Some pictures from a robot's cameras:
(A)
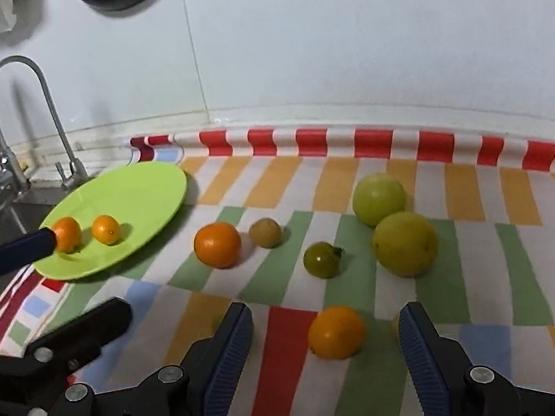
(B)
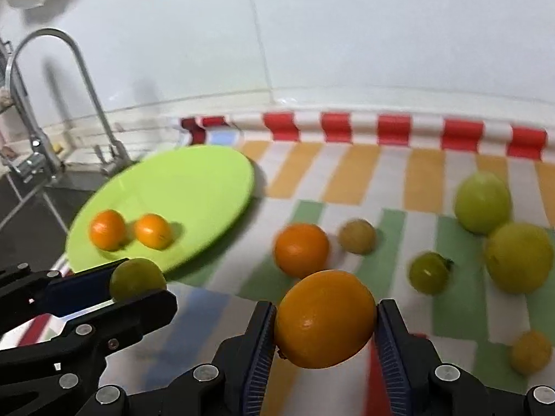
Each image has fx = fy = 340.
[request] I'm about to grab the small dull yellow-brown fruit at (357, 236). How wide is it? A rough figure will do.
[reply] It measures about 29 mm.
